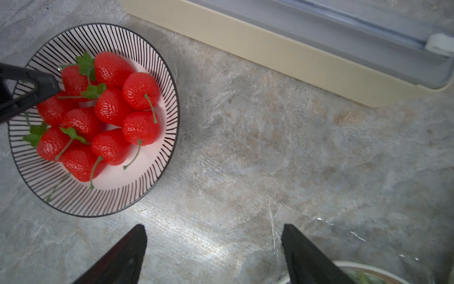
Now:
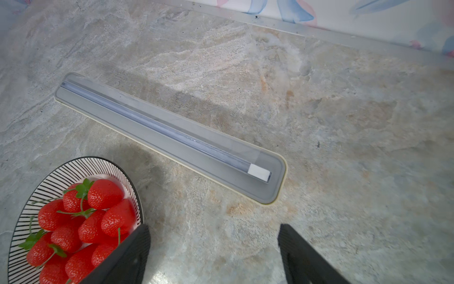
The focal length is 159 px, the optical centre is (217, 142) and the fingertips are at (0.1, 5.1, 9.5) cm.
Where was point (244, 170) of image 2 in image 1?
[416, 46]
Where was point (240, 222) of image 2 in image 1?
[350, 131]
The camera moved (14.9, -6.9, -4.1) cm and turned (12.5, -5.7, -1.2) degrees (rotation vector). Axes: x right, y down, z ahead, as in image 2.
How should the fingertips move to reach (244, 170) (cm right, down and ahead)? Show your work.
Same point in image 1: (416, 46)
Lens distortion: small
Corrected for the turn = (416, 46) rotated by (-12.5, 5.7, 1.2) degrees = (439, 83)
Disparity in x = 439 - 244 = 195 px
Pixels from centre = 439 - 217 = 222 px
Depth = (focal length * move right - pixels from centre * move ahead) / disparity = (159 * 14.9 - 222 * (-4.1)) / 195 = (2369.1 - (-910.2)) / 195 = 3279.3 / 195 = 16.8 cm
Right of the camera ~ 2.8 cm
Down from the camera ~ 2.8 cm
Offset = (right, down, depth) - fingertips = (2.8, 2.8, 16.8) - (0.1, 5.1, 9.5) = (2.7, -2.3, 7.3) cm
If I closed now, would that point be between the fingertips? no
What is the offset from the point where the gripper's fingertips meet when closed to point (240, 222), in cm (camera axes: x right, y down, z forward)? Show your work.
Same point in image 1: (350, 131)
Lens distortion: small
Corrected for the turn = (350, 131) rotated by (-12.5, 5.7, 1.2) degrees = (381, 170)
Disparity in x = 381 - 240 = 141 px
Pixels from centre = 381 - 217 = 164 px
Depth = (focal length * move right - pixels from centre * move ahead) / disparity = (159 * 14.9 - 164 * (-4.1)) / 141 = (2369.1 - (-672.4)) / 141 = 3041.5 / 141 = 21.6 cm
Right of the camera ~ 3.1 cm
Down from the camera ~ 10.2 cm
Offset = (right, down, depth) - fingertips = (3.1, 10.2, 21.6) - (0.1, 5.1, 9.5) = (3.0, 5.1, 12.1) cm
If I closed now, would that point be between the fingertips? no
